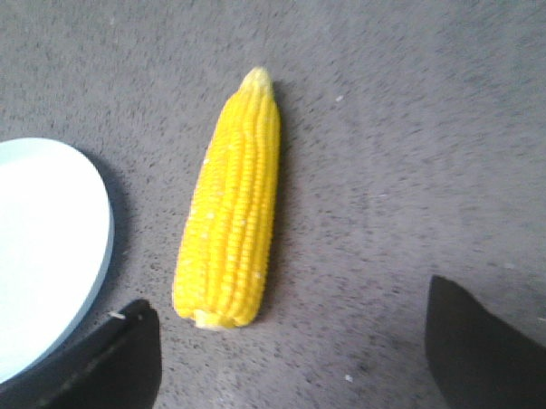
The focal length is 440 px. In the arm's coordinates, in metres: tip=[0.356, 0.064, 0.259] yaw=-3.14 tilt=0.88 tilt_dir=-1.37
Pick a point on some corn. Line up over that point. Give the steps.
Corn: pixel (222, 261)
Spot straight below the gripper: (360, 391)
Offset right in the image ~ -0.063 m
Offset up in the image ~ 0.061 m
Image right, in the arm's axes = (cos(yaw), sin(yaw)) = (cos(-3.14), sin(-3.14)) = (-1.000, -0.002)
Image up, in the arm's axes = (-sin(yaw), cos(yaw)) = (0.002, -1.000)
Move = offset right * image right + offset up * image up = -0.063 * (-1.000, -0.002) + 0.061 * (0.002, -1.000) = (0.063, -0.061) m
New position = tip + move = (0.356, 0.064) + (0.063, -0.061) = (0.419, 0.003) m
Length of the move = sqrt(0.063**2 + (-0.061)**2) = 0.088 m
Lined up already (within 0.02 m)? 0.088 >= 0.02, so no
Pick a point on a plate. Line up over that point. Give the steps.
Plate: pixel (57, 225)
Spot straight below the gripper: (360, 391)
Offset right in the image ~ -0.208 m
Offset up in the image ~ 0.118 m
Image right, in the arm's axes = (cos(yaw), sin(yaw)) = (cos(-3.14), sin(-3.14)) = (-1.000, -0.002)
Image up, in the arm's axes = (-sin(yaw), cos(yaw)) = (0.002, -1.000)
Move = offset right * image right + offset up * image up = -0.208 * (-1.000, -0.002) + 0.118 * (0.002, -1.000) = (0.208, -0.118) m
New position = tip + move = (0.356, 0.064) + (0.208, -0.118) = (0.564, -0.054) m
Length of the move = sqrt(0.208**2 + (-0.118)**2) = 0.239 m
Lined up already (within 0.02 m)? 0.239 >= 0.02, so no
